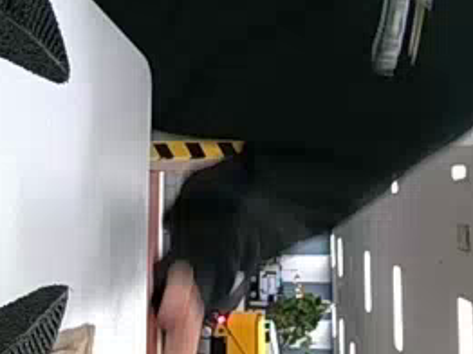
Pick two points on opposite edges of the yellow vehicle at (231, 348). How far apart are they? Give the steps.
True size ≈ 61.0 cm
Edges: (212, 347), (266, 352)
Apparent size = √((266 − 212)² + (352 − 347)²) = 54 px
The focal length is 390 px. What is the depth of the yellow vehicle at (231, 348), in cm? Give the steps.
Distance = focal length × true size ÷ apparent size = 390 × 61.0 ÷ 54 = 440.6 cm
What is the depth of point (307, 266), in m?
12.649
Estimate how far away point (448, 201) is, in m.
4.198
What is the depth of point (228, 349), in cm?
425.6
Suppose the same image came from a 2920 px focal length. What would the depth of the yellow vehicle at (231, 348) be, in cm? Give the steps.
Distance = focal length × true size ÷ apparent size = 2920 × 61.0 ÷ 54 = 3298.5 cm
